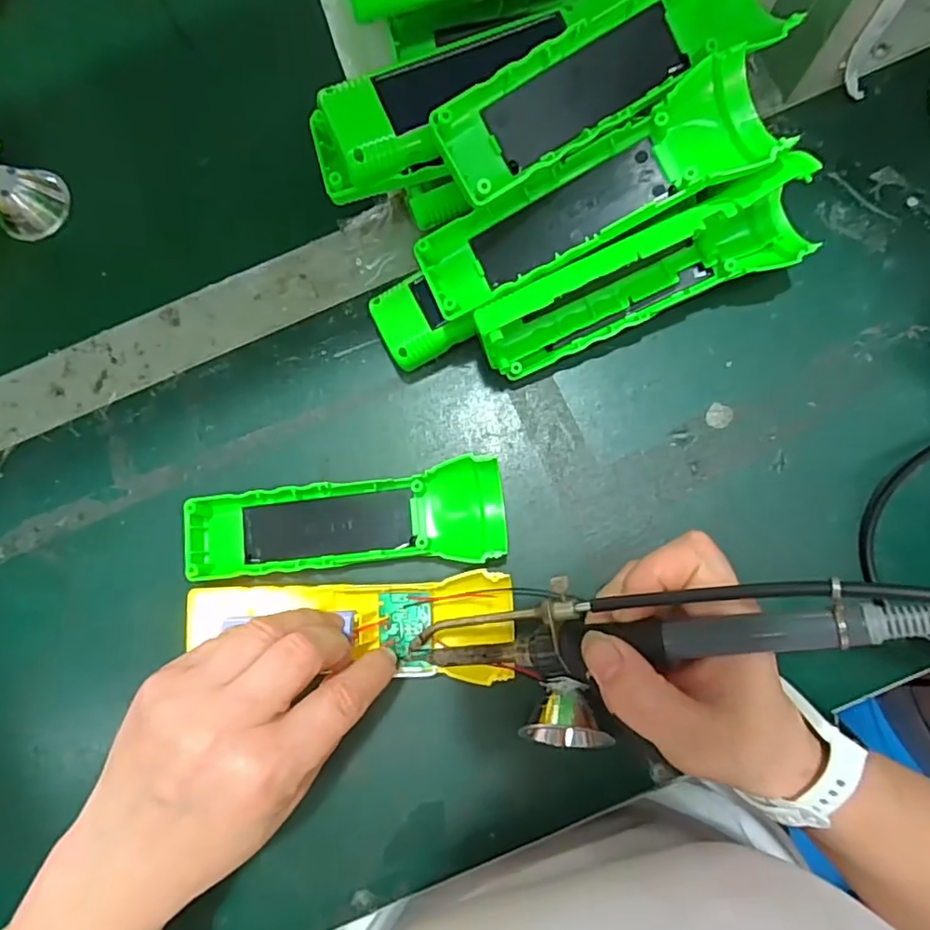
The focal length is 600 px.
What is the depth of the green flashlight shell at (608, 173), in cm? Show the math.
Opposite edges: (418, 265), (752, 99)
True span ≈ 17.0 cm
Apparent span = √((752 - 418)² + (265 - 99)²) = 373 px
Depth = focal length · true span / apparent span = 600 · 17.0 / 373 = 27.3 cm
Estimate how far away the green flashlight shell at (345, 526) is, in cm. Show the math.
Opposite edges: (183, 528), (505, 508)
True span ≈ 16.6 cm
Apparent span = √((505 - 183)² + (528 - 508)²) = 323 px
Depth = focal length · true span / apparent span = 600 · 16.6 / 323 = 30.8 cm
